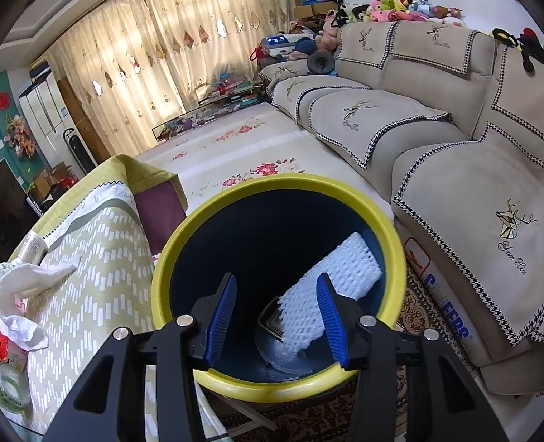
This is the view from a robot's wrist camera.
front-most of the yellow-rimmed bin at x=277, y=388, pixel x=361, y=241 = yellow-rimmed bin at x=277, y=388
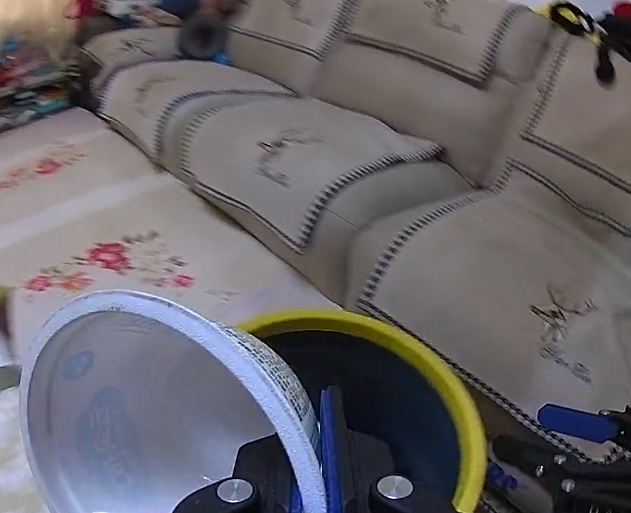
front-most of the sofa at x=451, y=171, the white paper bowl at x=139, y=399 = white paper bowl
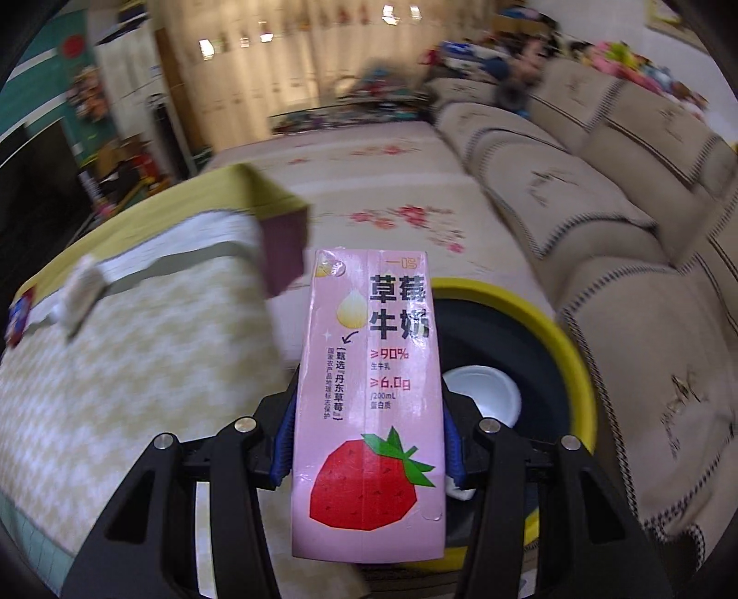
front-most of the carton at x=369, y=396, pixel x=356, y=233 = carton at x=369, y=396
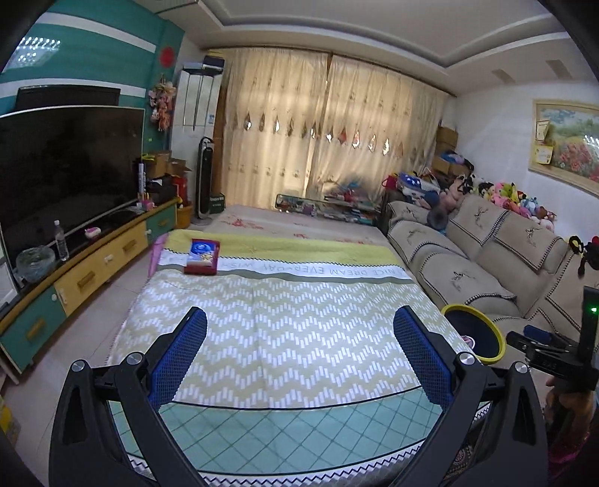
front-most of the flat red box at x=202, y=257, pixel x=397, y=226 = flat red box at x=202, y=257
